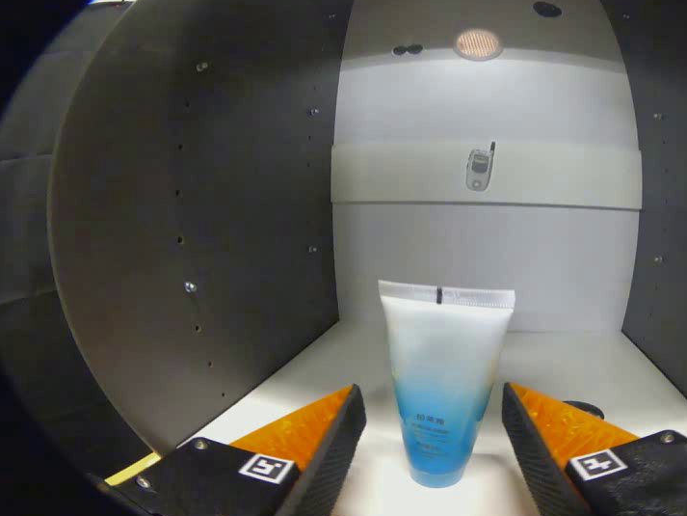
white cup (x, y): No white cup visible.
the pale rail near (584, 176) to the spot at pixel (569, 248) straight line (metres): 0.08
pixel of the mobile phone: (479, 168)
the spot at pixel (582, 242) vs the spot at pixel (201, 101) farther: spot at pixel (582, 242)
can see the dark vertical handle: No.
greater camera distance (the spot at pixel (442, 327), the spot at pixel (345, 288)): spot at pixel (345, 288)
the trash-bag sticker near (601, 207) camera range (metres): Not found.
